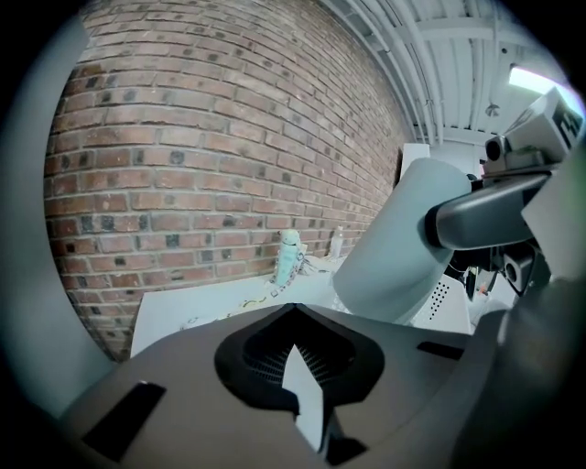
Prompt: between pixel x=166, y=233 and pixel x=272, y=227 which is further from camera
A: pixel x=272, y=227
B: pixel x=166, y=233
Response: A

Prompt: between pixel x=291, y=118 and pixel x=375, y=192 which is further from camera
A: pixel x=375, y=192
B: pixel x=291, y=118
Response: A

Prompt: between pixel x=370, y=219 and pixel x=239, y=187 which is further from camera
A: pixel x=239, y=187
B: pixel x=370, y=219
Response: B

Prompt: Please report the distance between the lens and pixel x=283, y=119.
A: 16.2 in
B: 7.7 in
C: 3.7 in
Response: A

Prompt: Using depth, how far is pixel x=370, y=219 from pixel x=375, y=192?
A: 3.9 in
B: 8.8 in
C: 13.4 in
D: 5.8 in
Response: B

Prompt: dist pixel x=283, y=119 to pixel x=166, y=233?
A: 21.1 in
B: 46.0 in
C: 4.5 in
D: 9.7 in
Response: A

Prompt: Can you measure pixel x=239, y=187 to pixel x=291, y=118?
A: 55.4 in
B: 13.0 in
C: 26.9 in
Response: B

